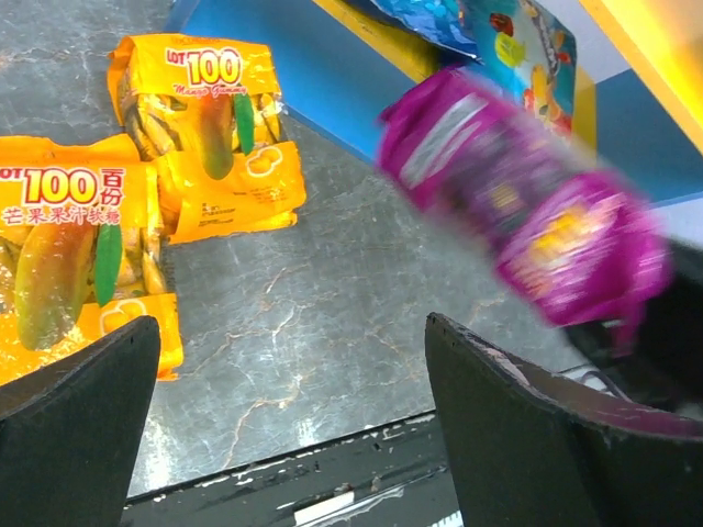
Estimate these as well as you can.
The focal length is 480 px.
Would the part of the yellow board at x=668, y=33 be in the half of this photo touching the neighbouring image if the neighbour went on the right?
=> Yes.
Which way should the wrist camera pan, left or right, to bring the purple candy bag at x=491, y=176 to the middle of the image?
=> Right.
